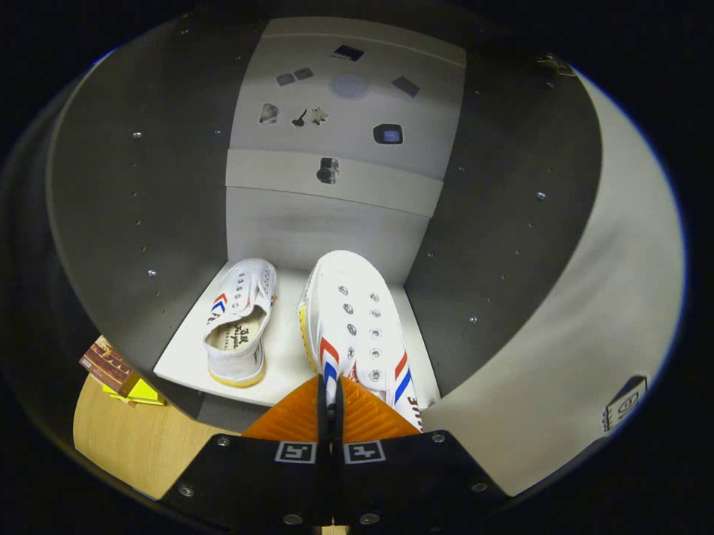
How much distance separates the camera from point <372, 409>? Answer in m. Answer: 0.097 m
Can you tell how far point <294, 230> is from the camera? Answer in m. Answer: 0.373 m
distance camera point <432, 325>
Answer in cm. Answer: 30.5 cm
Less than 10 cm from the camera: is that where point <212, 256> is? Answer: No
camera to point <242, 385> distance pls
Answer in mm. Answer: 188 mm
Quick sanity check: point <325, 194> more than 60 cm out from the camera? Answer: No
